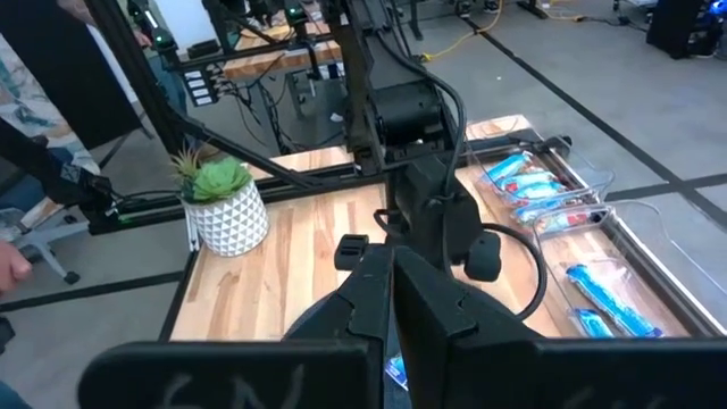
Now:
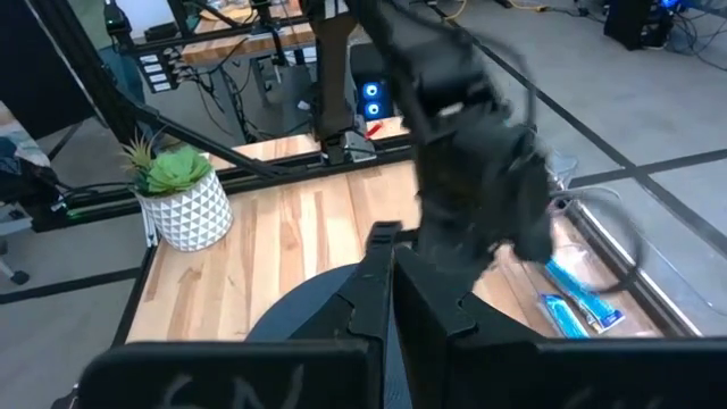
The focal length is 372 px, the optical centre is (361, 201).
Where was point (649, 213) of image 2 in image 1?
[696, 230]
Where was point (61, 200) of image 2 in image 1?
[114, 206]
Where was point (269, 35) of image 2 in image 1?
[305, 51]
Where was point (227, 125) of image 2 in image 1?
[263, 136]
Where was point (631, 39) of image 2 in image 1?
[676, 47]
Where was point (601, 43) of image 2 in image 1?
[643, 52]
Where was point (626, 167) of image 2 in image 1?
[670, 181]
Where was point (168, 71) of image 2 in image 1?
[210, 85]
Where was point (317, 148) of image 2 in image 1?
[350, 159]
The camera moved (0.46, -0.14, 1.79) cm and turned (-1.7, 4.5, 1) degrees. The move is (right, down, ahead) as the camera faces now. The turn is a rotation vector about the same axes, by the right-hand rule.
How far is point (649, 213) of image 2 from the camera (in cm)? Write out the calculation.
Match in image 1: (696, 230)
Lens distortion: small
With the camera's turn undone = (696, 230) rotated by (1.7, -4.5, -1) degrees = (646, 212)
Shift in x = 646 − 649 = -3 px, too small to triangulate
Depth by eye ≈ 168.5 cm
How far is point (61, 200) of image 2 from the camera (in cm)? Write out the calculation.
Match in image 1: (114, 206)
Lens distortion: small
With the camera's turn undone = (114, 206) rotated by (1.7, -4.5, -1) degrees = (70, 200)
Shift in x = 70 − 61 = 9 px, too small to triangulate
Depth by eye ≈ 76.1 cm
